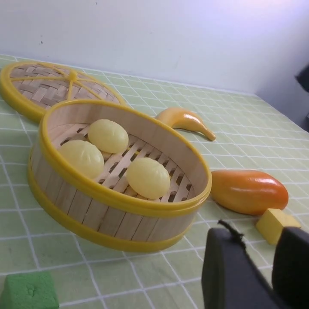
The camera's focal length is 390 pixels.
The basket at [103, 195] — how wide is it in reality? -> 7.4 inches.
